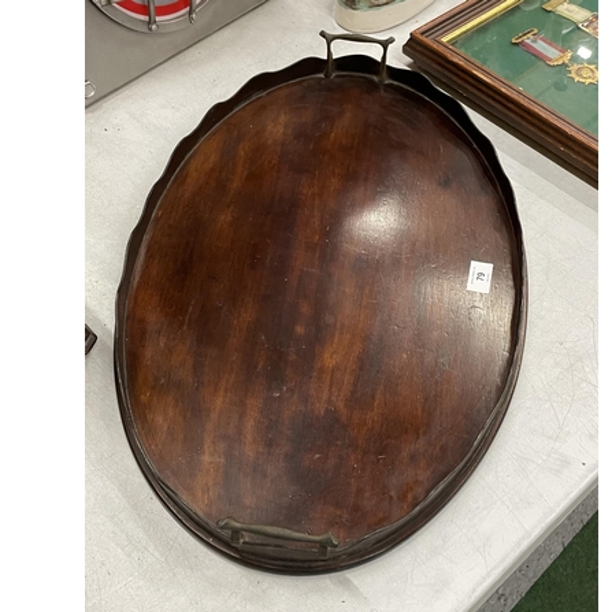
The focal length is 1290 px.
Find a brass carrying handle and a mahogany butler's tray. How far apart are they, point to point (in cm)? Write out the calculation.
Brass carrying handle: pixel (277, 534), depth ≈ 124.6 cm
Mahogany butler's tray: pixel (321, 315), depth ≈ 135.2 cm
Difference in the image plane ≈ 21.7 cm
Depth difference = 135.2 − 124.6 = 10.6 cm
Straight-line distance = √(difference in the image plane² + depth difference²) = √(21.7² + 10.6²) = 24.2 cm
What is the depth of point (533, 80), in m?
1.737
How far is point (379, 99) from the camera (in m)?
1.485
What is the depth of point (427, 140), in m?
1.457
